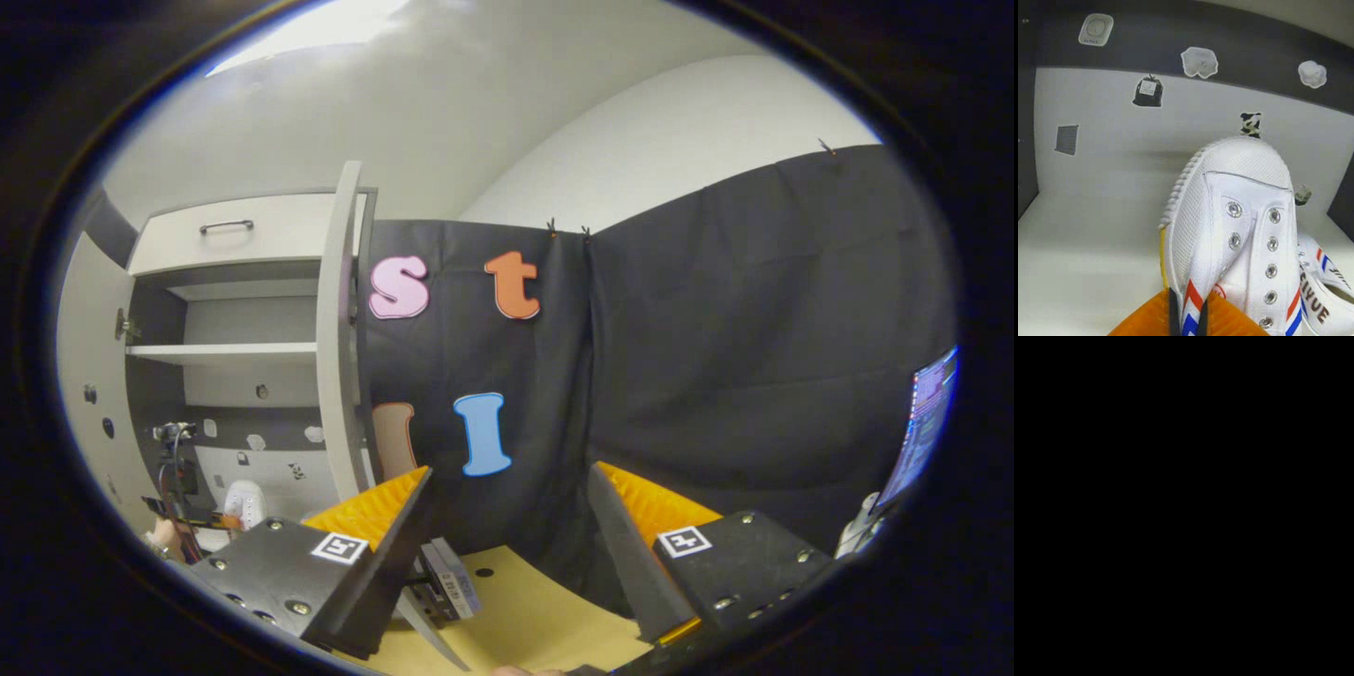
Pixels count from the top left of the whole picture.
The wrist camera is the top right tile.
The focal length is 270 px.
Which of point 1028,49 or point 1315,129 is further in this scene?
point 1315,129

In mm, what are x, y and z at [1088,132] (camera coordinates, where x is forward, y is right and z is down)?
(298, -116, -50)

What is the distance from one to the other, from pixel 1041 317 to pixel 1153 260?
0.131m

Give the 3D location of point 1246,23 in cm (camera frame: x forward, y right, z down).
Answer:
(26.9, 7.2, -19.9)

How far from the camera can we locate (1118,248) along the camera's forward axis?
263 millimetres

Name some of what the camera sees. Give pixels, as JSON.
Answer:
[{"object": "held shoe", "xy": [1234, 226]}]

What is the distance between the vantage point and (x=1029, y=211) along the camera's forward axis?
0.290 metres

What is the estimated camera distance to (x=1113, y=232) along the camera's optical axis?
11.28 inches

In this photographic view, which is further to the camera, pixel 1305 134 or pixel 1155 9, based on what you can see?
pixel 1305 134

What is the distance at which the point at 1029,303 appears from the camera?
0.167 metres

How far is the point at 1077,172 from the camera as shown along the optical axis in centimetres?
31.7

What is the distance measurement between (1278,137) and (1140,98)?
19.6 cm

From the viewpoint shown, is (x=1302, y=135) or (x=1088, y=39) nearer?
(x=1088, y=39)

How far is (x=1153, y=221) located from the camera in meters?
0.318

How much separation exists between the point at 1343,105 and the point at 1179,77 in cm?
25.4

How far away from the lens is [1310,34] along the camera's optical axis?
0.284 meters

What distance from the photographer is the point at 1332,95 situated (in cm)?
33.1

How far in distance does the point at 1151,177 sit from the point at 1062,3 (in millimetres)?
276
